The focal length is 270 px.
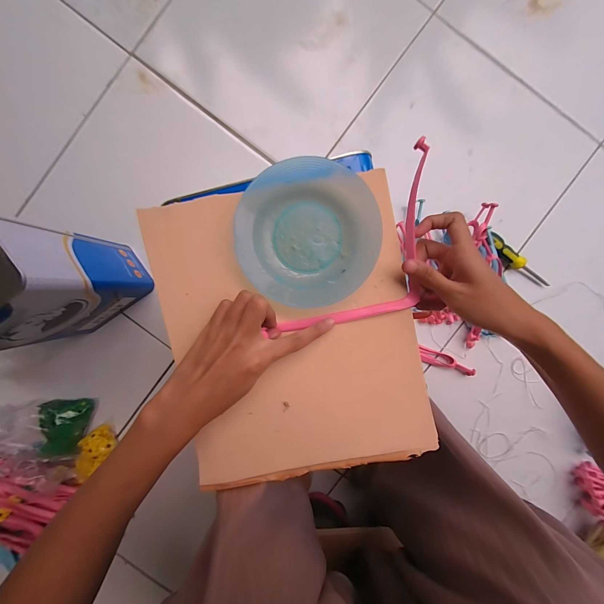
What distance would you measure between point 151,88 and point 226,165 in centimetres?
18.4

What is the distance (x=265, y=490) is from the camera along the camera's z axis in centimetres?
26.2

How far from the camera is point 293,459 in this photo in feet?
0.868

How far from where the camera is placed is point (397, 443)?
25.9 cm

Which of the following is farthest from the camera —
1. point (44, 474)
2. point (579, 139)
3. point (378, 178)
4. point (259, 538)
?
point (579, 139)

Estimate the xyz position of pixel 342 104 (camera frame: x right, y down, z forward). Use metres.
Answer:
(0.075, -0.361, 0.484)

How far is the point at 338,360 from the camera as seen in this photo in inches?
10.37

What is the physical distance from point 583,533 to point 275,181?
32.06 inches

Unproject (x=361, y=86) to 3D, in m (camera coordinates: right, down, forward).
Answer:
(0.110, -0.396, 0.488)

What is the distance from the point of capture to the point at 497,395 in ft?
1.650

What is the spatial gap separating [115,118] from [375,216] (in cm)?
53.2

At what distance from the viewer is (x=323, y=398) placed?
264mm

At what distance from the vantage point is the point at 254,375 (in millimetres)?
228

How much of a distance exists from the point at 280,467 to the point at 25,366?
1.681ft

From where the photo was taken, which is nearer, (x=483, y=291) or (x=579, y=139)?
(x=483, y=291)

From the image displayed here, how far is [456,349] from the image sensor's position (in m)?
0.501

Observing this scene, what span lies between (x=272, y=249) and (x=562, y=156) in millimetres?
628

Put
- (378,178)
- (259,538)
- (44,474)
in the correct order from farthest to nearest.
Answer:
(44,474), (378,178), (259,538)

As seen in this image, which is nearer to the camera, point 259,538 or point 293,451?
point 259,538

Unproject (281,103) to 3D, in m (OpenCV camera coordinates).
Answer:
(-0.039, -0.365, 0.489)

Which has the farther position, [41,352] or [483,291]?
[41,352]

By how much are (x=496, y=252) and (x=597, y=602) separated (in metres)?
0.435

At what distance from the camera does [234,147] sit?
0.492 metres
